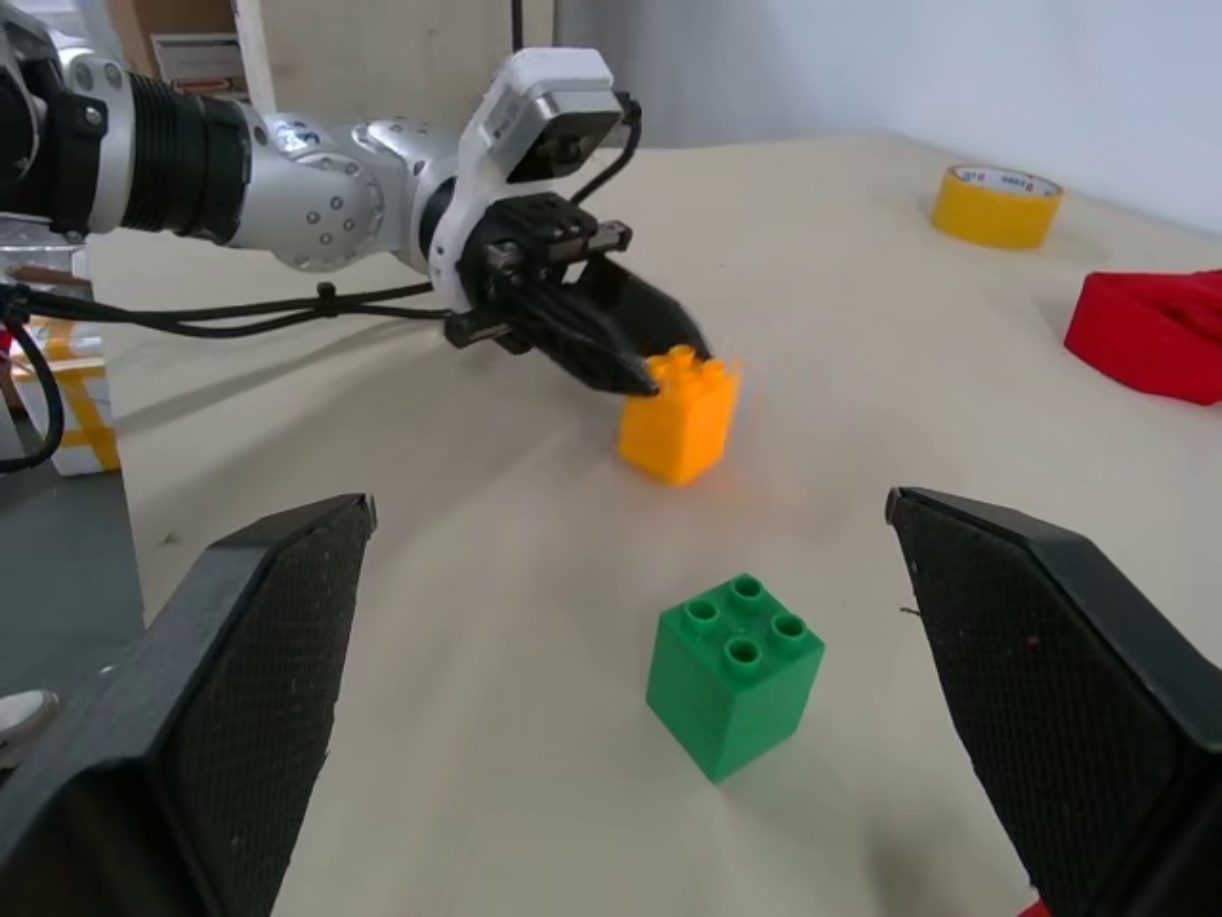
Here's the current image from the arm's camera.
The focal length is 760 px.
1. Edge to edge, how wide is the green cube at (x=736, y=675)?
4.7 cm.
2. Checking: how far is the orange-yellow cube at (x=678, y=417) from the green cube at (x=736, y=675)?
12.1 cm.
